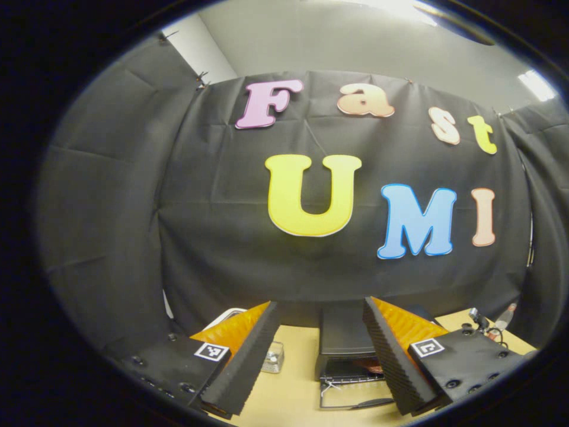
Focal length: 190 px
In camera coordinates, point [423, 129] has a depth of 59 cm.
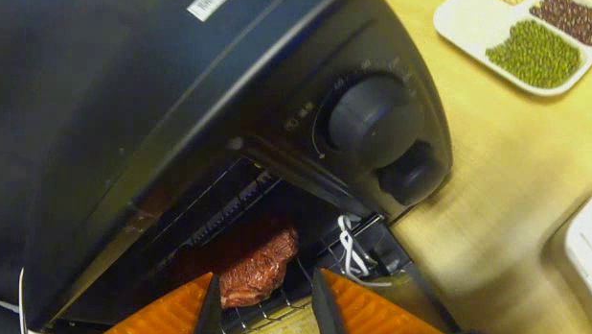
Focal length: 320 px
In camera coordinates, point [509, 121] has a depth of 20 cm.
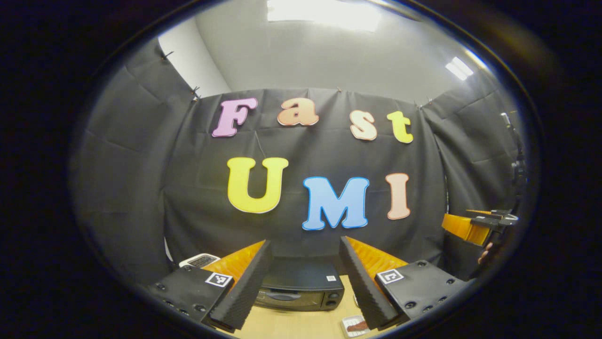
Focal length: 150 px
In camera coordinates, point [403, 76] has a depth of 151 cm.
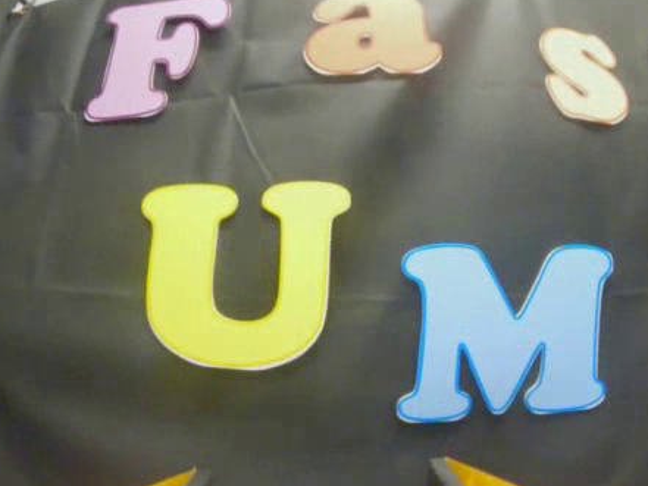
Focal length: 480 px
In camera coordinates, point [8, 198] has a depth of 78 cm.
